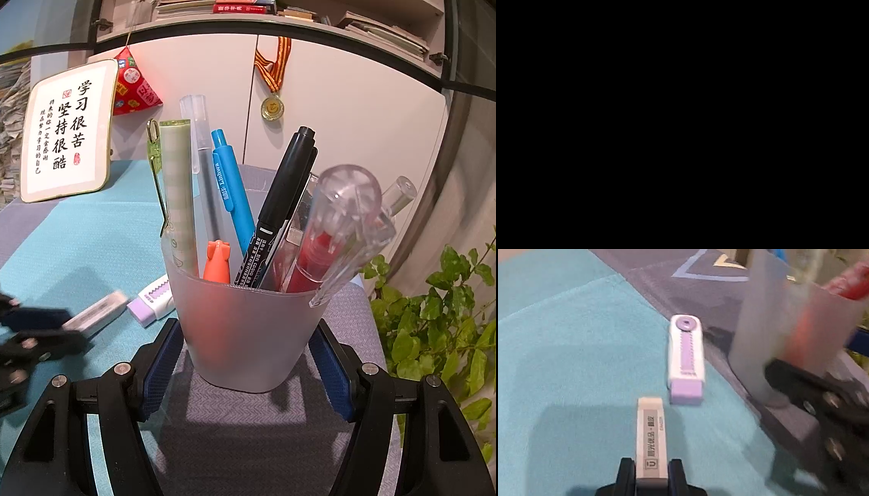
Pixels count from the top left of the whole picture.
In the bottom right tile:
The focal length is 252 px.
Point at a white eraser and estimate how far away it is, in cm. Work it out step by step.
Location: (651, 441)
Endpoints: (635, 443), (666, 443)
Size in pixels = 666 - 635 = 31 px
Actual size ≈ 1.6 cm
Distance = focal length · actual size / size in pixels = 252 · 1.6 / 31 = 13.0 cm
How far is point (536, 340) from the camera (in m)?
0.188
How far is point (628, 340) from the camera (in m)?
0.189
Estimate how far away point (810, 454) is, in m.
0.140
